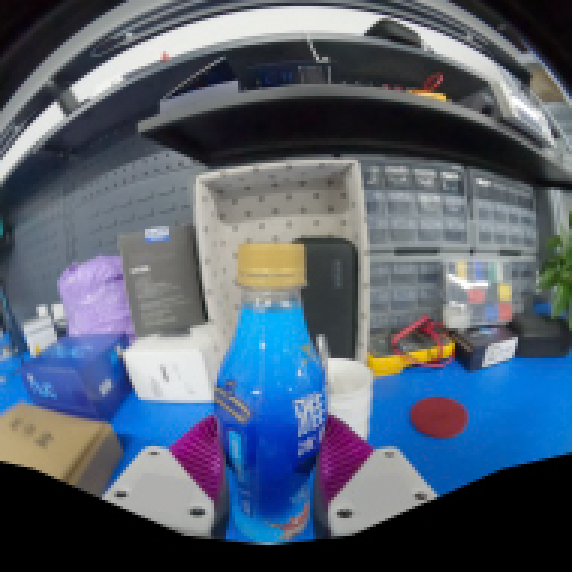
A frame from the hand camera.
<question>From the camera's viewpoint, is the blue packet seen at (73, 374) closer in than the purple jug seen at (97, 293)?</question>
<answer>yes</answer>
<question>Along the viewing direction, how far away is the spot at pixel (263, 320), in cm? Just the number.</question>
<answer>9.5</answer>
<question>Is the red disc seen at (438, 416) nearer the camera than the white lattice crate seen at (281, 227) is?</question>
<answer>yes</answer>
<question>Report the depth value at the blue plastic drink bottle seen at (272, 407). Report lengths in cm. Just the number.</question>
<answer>8.6</answer>
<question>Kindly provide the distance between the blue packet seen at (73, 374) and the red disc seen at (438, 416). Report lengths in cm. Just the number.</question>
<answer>51.7</answer>
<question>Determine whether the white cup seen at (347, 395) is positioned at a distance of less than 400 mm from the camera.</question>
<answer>yes</answer>
